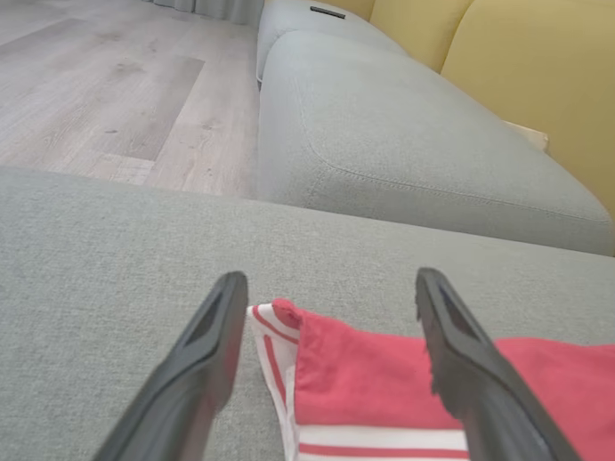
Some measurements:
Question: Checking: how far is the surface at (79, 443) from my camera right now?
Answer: Approx. 16.8 centimeters.

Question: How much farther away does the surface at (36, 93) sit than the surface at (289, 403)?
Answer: Approx. 121.0 centimeters.

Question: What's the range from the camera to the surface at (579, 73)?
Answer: Approx. 89.6 centimeters.

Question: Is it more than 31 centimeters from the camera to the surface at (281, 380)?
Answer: No.

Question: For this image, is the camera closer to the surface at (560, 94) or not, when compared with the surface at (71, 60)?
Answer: Yes.

